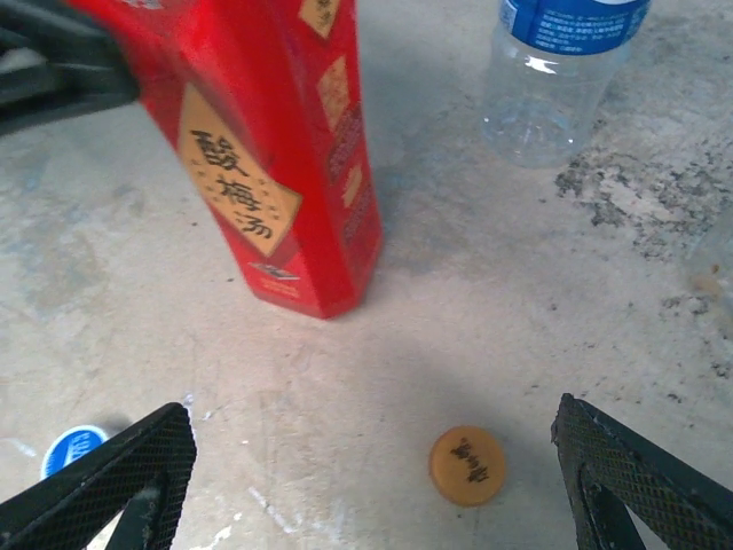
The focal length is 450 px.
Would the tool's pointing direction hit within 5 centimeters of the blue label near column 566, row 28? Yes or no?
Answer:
No.
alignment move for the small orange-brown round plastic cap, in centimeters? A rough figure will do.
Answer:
right: 4, then down: 7
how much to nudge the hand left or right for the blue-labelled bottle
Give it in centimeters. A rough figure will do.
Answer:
right: 8
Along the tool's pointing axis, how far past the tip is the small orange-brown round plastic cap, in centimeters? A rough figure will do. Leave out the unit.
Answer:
5
